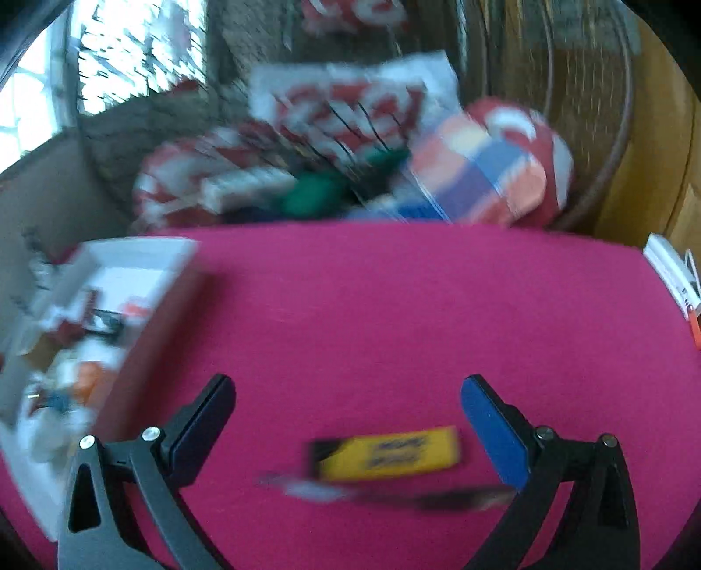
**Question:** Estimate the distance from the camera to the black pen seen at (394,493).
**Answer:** 110 mm.

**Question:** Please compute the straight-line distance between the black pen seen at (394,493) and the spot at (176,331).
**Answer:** 199 mm.

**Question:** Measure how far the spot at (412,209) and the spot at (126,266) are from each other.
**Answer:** 378 mm.

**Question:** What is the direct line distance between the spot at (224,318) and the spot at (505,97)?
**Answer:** 686 mm.

